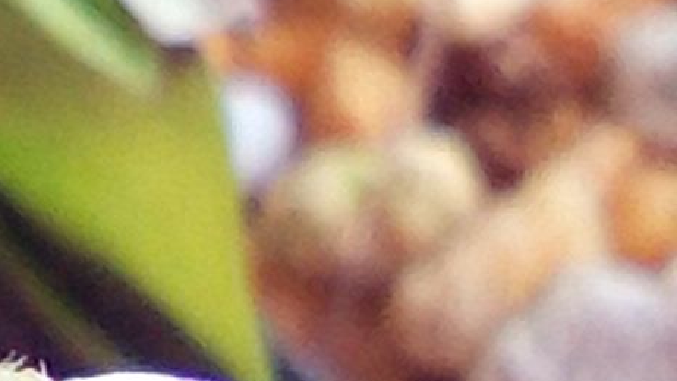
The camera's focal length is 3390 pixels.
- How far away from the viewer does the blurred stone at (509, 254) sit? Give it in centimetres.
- 11.4 cm
